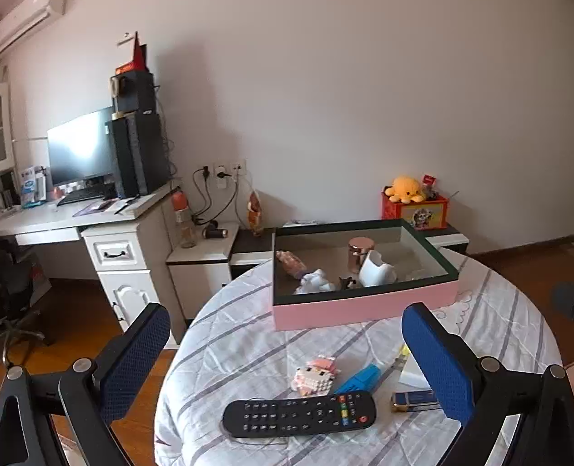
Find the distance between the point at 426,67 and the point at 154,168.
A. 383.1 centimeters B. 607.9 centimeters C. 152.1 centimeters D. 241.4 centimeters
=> C
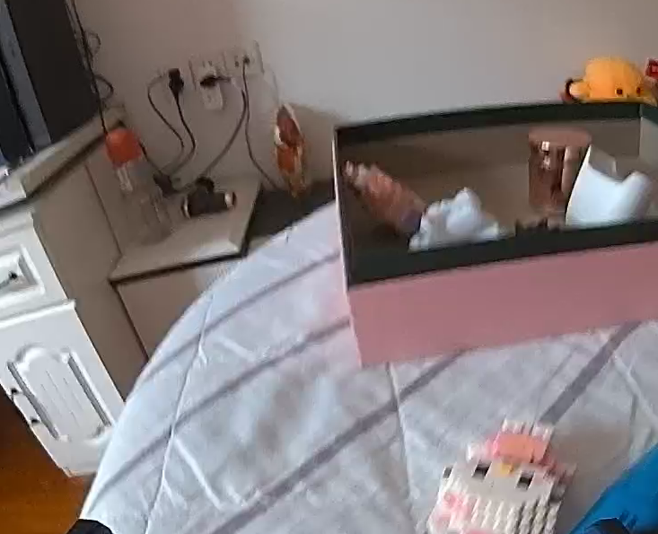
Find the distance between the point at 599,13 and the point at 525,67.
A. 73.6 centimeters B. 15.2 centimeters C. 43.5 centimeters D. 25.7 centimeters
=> D
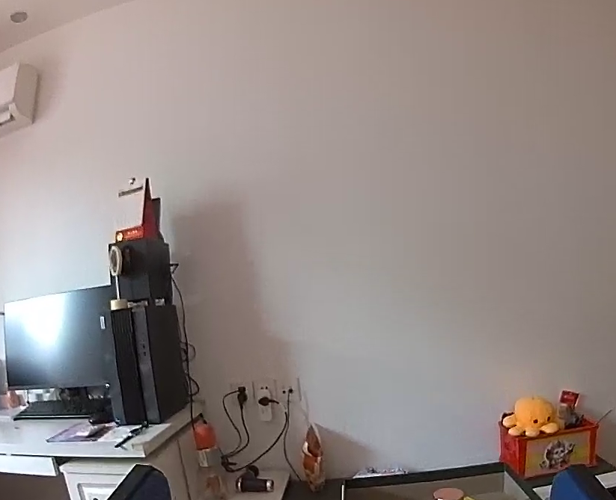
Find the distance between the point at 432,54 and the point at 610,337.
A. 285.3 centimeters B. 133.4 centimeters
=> B
